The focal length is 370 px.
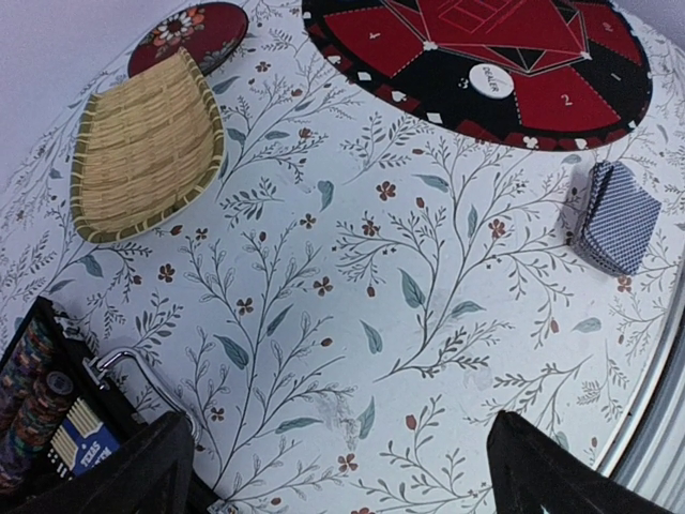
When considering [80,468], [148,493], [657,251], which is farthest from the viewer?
[657,251]

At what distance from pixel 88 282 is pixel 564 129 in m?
0.485

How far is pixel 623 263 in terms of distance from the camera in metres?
0.230

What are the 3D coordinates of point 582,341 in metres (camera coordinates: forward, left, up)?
(0.240, -0.193, -0.071)

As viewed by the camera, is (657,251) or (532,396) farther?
(657,251)

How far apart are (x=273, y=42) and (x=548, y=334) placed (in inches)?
15.79

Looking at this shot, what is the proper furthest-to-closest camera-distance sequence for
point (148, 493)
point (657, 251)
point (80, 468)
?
point (657, 251)
point (80, 468)
point (148, 493)

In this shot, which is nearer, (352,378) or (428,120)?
(352,378)

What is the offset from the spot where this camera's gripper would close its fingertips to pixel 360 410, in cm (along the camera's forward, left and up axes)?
(14.8, -1.4, -6.0)

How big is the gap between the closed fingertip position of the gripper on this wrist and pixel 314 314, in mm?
174

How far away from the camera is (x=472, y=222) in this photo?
0.278 metres

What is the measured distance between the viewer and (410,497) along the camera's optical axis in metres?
0.218

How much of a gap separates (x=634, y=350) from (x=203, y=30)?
0.570 meters

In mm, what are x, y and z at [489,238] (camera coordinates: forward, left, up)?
(273, -119, 11)

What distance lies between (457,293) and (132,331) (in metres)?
0.268

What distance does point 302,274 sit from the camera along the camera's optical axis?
277 millimetres

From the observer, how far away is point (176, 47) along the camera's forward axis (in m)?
0.372

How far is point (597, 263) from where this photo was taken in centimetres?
25.1

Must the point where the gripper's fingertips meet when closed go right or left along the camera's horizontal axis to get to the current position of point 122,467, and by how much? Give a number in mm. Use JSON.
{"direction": "left", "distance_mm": 48}

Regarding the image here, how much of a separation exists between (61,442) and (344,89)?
1.355ft

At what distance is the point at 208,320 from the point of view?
271 mm

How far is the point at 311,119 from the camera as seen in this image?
12.67 inches

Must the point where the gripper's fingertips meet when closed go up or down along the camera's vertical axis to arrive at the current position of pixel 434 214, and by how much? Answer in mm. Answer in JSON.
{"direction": "up", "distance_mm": 81}

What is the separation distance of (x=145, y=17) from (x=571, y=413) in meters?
0.663

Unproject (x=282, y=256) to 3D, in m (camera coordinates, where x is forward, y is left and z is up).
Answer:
(0.283, 0.045, -0.003)

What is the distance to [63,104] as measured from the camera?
37.2cm

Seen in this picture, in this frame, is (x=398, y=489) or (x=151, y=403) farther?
(x=151, y=403)
